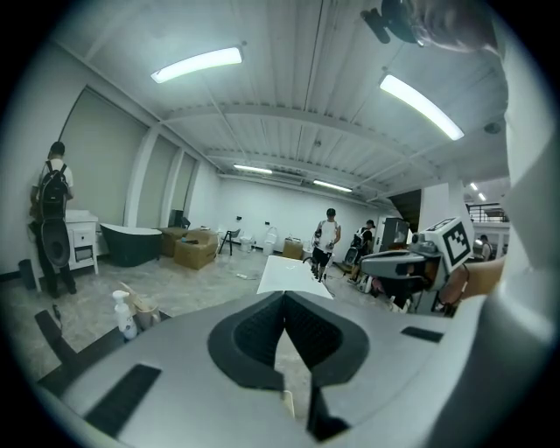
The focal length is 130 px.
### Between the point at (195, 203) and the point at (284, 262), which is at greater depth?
point at (195, 203)

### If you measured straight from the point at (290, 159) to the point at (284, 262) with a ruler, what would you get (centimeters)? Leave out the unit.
271

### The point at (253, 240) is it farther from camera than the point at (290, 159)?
yes

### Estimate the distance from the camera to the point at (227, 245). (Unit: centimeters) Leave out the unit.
433

